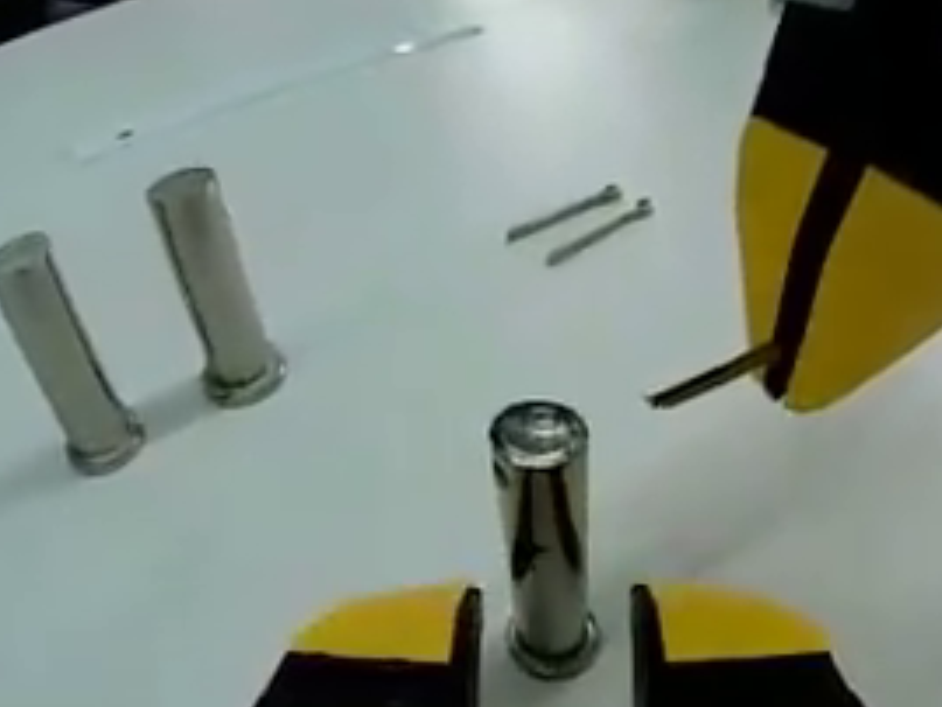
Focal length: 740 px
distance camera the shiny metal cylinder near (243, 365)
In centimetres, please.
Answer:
19.4 centimeters
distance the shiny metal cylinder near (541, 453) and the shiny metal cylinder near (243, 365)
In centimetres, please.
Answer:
12.8 centimeters
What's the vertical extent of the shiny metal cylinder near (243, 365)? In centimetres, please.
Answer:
6.4 centimeters
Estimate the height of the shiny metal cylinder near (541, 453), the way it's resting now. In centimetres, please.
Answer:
6.3 centimeters
